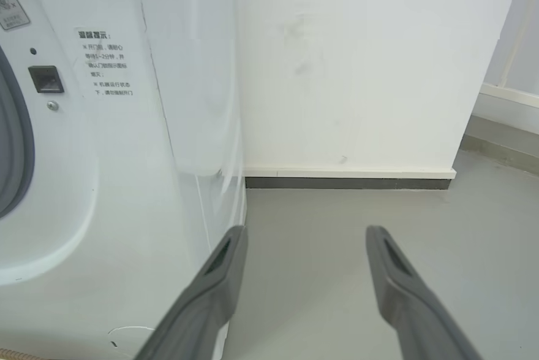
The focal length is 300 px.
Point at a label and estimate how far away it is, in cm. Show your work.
Location: (103, 63)
Edges: (99, 29), (107, 97)
Span in the image = √((107 - 99)² + (97 - 29)²) = 68 px
Physical span ≈ 5.0 cm
Distance = focal length × physical span / span in the image = 300 × 5.0 / 68 = 22.1 cm
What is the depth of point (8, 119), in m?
0.27
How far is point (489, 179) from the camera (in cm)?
112.5
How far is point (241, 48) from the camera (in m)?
0.78
